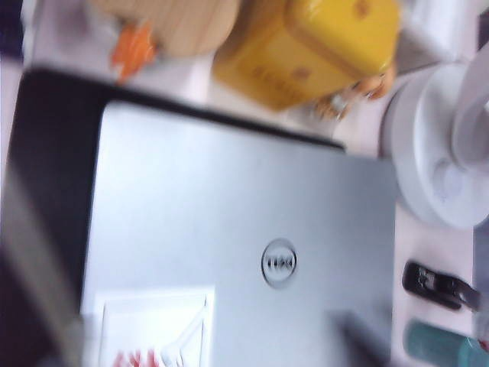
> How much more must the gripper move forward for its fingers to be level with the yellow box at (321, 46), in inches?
7.0 in along the approach axis.
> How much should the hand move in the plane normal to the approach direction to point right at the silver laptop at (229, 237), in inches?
You'd move 0.4 in to the left and 4.5 in down.
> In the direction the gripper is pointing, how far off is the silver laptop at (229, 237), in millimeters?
168 mm along the approach axis.
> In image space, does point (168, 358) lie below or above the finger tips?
In the camera image, point (168, 358) is below the finger tips.
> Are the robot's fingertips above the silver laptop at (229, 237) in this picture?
No.
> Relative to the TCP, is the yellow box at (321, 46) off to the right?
Yes
